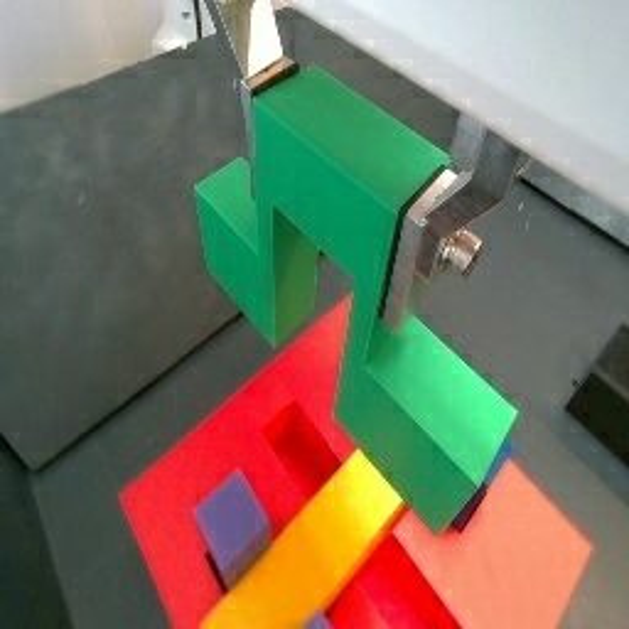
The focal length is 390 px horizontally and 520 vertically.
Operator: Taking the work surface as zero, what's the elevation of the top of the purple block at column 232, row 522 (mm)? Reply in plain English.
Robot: Its top is 109 mm up.
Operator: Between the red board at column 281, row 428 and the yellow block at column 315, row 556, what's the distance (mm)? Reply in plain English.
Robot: Around 102 mm, point to point.
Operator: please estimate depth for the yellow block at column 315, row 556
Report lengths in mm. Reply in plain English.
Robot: Approximately 223 mm.
